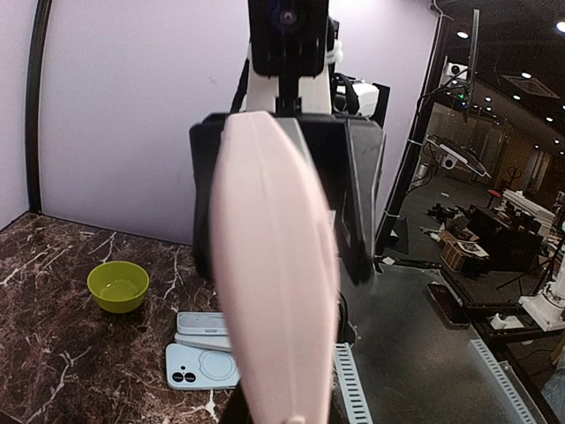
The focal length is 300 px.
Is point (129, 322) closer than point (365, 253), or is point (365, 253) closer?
point (365, 253)

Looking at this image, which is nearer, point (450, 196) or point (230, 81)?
point (230, 81)

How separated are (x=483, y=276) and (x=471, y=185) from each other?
2.86 metres

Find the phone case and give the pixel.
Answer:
(274,265)

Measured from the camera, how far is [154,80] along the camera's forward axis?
624 mm

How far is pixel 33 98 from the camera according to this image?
0.59 metres

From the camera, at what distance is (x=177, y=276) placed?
1.971ft

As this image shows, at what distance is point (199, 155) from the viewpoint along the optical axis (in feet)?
0.47

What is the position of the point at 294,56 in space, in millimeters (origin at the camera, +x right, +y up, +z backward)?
(9, 72, -127)

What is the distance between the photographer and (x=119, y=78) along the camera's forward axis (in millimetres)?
614

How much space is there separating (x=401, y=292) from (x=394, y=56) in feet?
1.92

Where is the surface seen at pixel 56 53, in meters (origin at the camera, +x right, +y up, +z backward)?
(-0.571, 0.416, -0.568)

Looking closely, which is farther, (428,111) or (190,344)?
(428,111)

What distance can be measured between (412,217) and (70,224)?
157.49 inches

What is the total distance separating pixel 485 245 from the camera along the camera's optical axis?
2.84m

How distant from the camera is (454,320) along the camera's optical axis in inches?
24.26

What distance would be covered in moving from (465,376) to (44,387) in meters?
0.72

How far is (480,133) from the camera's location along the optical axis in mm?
4044
